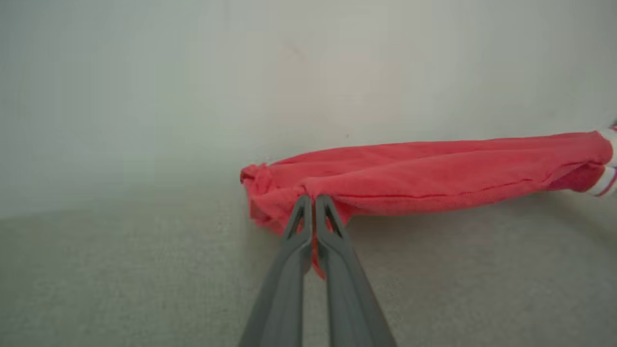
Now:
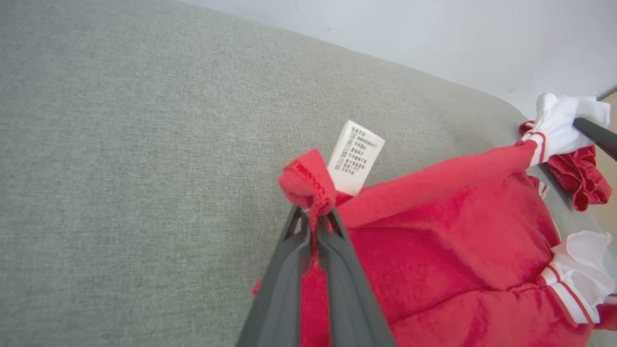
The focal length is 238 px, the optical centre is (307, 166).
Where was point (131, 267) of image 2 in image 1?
out of view
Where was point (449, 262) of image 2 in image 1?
out of view
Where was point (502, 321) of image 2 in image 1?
out of view
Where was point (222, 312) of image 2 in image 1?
out of view
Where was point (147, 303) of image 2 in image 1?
out of view
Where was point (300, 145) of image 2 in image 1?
out of view
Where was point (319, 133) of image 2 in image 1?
out of view
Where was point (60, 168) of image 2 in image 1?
out of view
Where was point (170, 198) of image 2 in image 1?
out of view
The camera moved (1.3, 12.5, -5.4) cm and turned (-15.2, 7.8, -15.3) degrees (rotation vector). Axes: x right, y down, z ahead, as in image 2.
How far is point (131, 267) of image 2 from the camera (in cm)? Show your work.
Match in image 1: out of view, so can't triangulate
Depth by eye ≈ 11.3 cm
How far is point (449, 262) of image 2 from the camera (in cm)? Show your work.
Match in image 1: out of view, so can't triangulate
Depth by eye ≈ 18.1 cm
